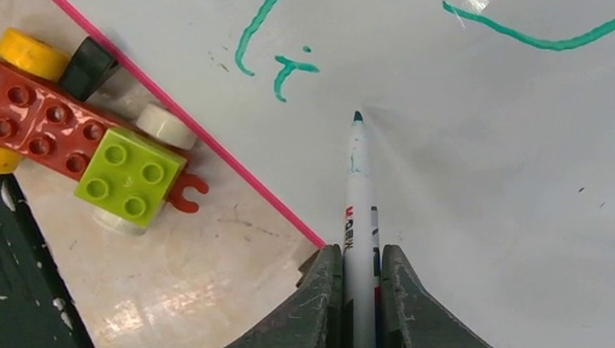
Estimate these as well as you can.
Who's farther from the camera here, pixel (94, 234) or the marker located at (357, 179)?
pixel (94, 234)
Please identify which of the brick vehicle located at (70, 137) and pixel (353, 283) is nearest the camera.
pixel (353, 283)
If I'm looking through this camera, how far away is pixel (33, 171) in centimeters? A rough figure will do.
27 cm
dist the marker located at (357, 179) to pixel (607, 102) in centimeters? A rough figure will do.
8 cm
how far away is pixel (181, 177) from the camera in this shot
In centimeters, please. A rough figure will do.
25 cm
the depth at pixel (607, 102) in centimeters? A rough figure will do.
14 cm
